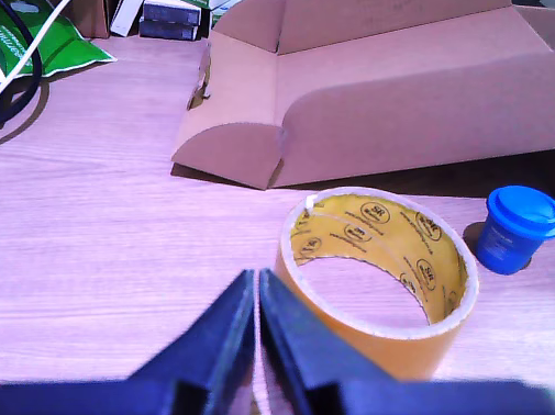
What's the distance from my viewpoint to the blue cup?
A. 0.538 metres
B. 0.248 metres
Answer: B. 0.248 metres
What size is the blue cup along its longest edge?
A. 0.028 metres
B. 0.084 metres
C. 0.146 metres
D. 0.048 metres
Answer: D. 0.048 metres
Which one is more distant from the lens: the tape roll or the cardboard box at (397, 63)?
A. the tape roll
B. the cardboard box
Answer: B. the cardboard box
